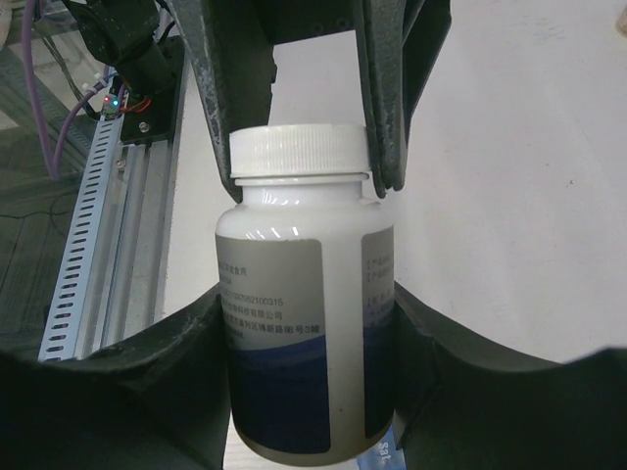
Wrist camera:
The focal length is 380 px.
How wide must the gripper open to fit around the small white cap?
1.1cm

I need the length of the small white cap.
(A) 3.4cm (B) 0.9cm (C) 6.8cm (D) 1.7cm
A

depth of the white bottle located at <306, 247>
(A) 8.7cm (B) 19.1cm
A

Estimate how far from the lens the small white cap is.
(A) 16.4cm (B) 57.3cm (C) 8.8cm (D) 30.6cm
C

